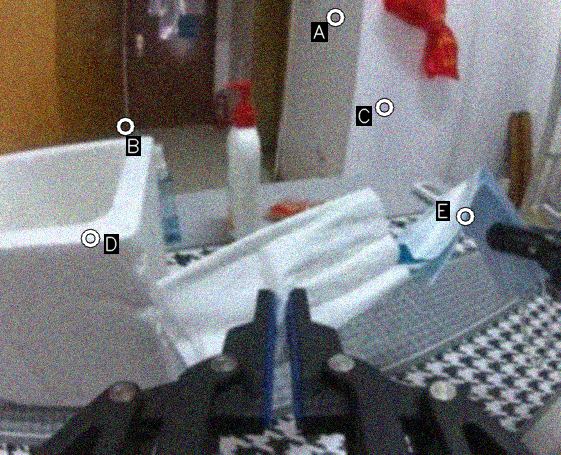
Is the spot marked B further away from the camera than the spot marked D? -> Yes
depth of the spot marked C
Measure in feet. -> Approximately 4.7 feet
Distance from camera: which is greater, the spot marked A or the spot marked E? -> The spot marked A
